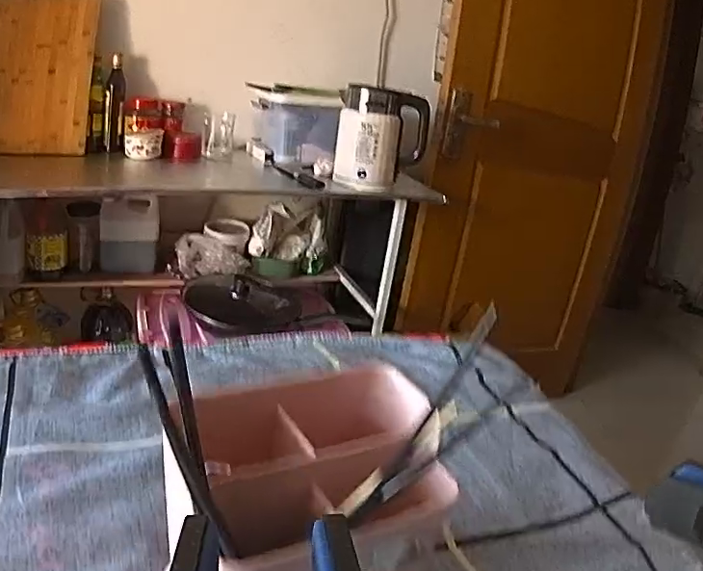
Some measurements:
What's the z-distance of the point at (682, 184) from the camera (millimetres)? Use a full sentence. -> Seen from the camera, the point at (682, 184) lies at a depth of 3202 millimetres.
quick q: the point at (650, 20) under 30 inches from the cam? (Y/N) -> N
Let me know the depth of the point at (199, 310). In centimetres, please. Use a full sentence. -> From the lens, the point at (199, 310) is about 139.0 centimetres away.
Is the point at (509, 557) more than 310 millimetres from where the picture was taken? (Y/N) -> Y
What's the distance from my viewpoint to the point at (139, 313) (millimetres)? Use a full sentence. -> The range from the camera to the point at (139, 313) is 1491 millimetres.
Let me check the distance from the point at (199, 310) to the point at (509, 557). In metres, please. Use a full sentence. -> Measured point to point, the point at (199, 310) and the point at (509, 557) are 1.104 metres apart.
